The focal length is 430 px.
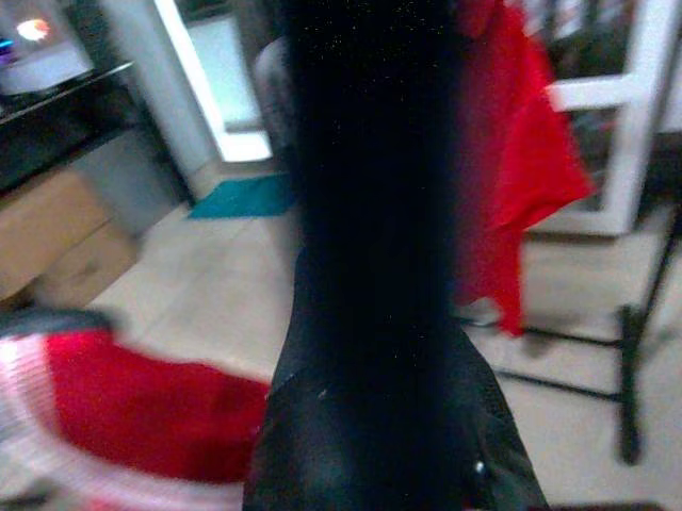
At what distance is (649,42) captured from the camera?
80.2 cm

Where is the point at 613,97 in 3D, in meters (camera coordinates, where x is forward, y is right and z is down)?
(0.871, 0.544, -0.310)

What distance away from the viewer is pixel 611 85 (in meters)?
0.862

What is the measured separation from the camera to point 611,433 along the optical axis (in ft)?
2.664

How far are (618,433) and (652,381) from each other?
0.479 feet

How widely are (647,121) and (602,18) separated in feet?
0.724

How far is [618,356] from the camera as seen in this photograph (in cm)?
92.9

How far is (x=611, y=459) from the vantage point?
30.80 inches

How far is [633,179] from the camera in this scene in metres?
0.944

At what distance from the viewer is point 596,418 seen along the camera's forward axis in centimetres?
83.4

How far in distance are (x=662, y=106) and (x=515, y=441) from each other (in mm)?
1093

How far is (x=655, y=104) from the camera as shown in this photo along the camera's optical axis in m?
0.857

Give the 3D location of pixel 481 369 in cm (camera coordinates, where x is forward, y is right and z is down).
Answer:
(6.6, 2.1, 1.8)

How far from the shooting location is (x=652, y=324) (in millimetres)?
972

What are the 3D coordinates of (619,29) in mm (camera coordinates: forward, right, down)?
(826, 526, -423)
